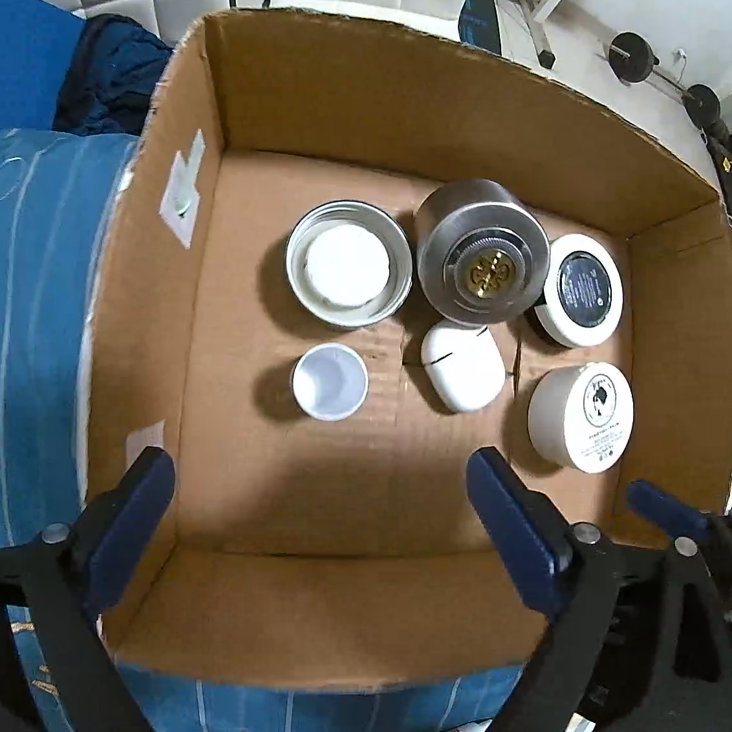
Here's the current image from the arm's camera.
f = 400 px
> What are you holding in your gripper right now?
Nothing.
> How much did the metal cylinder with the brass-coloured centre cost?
I can't tell from the photo.
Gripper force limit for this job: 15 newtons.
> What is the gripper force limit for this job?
15 newtons
> Does a 2 centimeters opening suffice to grasp the small white cup @ column 330, row 381 across its width? Write 1 for yes and 0 for no.
0
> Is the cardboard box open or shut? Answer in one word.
Open
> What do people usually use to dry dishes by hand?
A dish towel
